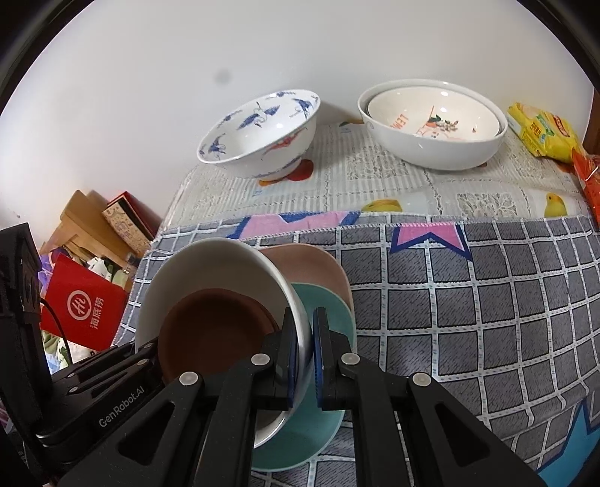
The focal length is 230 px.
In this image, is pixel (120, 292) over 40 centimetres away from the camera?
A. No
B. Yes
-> B
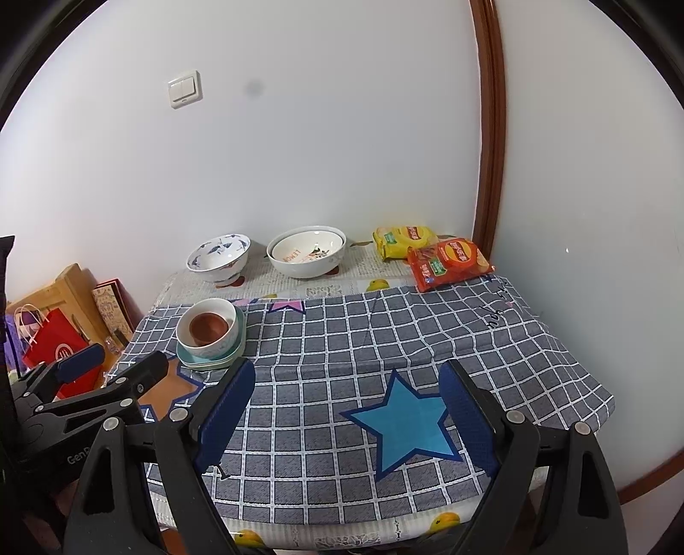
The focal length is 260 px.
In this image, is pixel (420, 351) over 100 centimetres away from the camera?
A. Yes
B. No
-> B
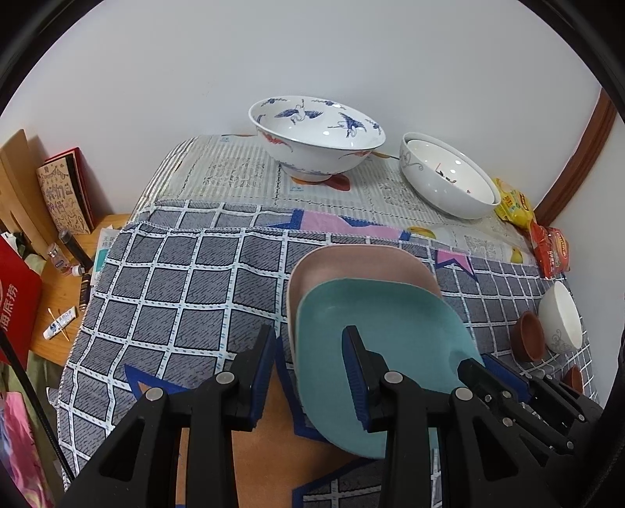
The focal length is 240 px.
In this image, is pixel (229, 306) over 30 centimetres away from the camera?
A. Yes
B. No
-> B
